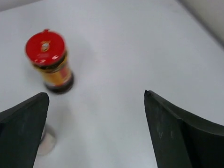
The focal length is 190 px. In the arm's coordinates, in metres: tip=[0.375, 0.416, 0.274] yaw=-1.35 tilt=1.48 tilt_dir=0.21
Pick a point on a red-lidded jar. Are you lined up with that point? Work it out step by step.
Red-lidded jar: at (48, 68)
Spot straight below the gripper: (96, 154)
Error right in the picture ≈ -0.079 m
Error up in the picture ≈ 0.109 m
Picture right, in the arm's axes = (cos(yaw), sin(yaw)) = (cos(-1.35), sin(-1.35)) = (0.219, -0.976)
Picture up, in the arm's axes = (-sin(yaw), cos(yaw)) = (0.976, 0.219)
Move = error right × picture right + error up × picture up = -0.079 × (0.219, -0.976) + 0.109 × (0.976, 0.219) = (0.089, 0.101) m
Goal = tip + move = (0.375, 0.416) + (0.089, 0.101) = (0.464, 0.517) m
Length of the move = √(0.089² + 0.101²) = 0.135 m
Lined up (within 0.02 m)? 0.135 ≥ 0.02, so no
